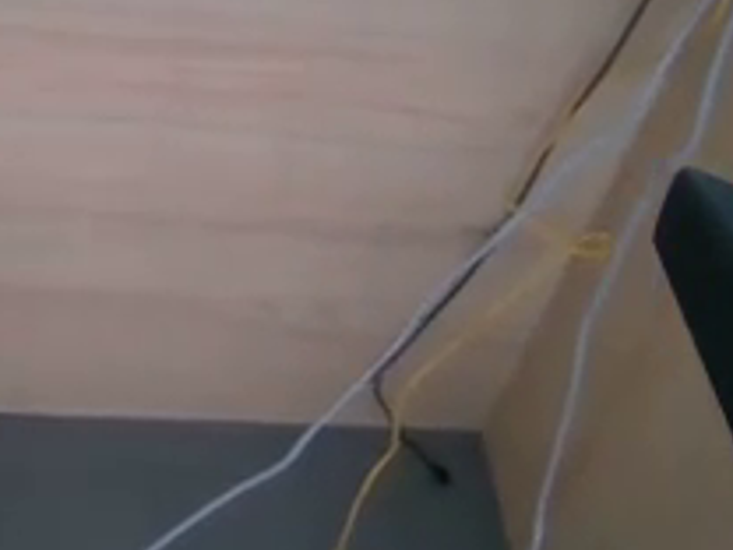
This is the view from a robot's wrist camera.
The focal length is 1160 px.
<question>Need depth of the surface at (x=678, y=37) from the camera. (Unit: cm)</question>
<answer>96.8 cm</answer>
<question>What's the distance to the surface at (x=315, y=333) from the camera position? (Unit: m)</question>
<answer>1.217 m</answer>
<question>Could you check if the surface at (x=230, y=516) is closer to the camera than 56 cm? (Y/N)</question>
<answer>N</answer>
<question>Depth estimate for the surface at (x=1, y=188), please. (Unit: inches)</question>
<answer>39.7 in</answer>
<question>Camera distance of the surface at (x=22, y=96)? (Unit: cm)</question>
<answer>94.0 cm</answer>
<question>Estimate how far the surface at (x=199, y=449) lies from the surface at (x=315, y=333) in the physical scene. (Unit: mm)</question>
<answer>190 mm</answer>
